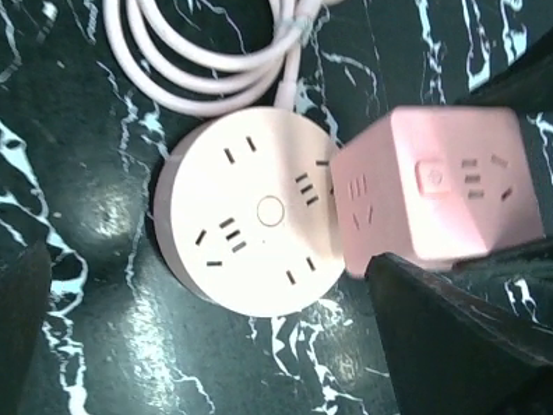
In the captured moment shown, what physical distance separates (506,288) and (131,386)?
24.9 cm

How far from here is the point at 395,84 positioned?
0.33 metres

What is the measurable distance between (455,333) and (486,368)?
1.1cm

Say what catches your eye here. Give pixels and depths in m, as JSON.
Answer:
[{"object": "adapter", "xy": [441, 183], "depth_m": 0.213}, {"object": "socket", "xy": [253, 220], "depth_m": 0.257}]

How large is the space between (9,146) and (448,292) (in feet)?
0.66

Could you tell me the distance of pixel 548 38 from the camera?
208 millimetres

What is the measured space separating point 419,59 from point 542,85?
129mm

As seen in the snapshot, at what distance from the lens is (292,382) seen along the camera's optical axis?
299 mm

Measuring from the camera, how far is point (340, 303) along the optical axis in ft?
1.03

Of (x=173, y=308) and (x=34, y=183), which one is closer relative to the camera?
(x=34, y=183)

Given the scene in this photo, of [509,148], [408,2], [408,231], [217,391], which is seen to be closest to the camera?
[408,231]

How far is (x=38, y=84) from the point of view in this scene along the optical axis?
240mm

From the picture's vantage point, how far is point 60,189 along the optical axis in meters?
0.24

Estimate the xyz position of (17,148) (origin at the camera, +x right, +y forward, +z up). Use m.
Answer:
(-0.118, 0.235, 0.027)

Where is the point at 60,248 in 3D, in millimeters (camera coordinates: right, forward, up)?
(-100, 244, -19)

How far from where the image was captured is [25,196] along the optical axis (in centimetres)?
23.7

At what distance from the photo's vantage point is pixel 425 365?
0.384 ft

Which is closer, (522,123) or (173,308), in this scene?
(173,308)
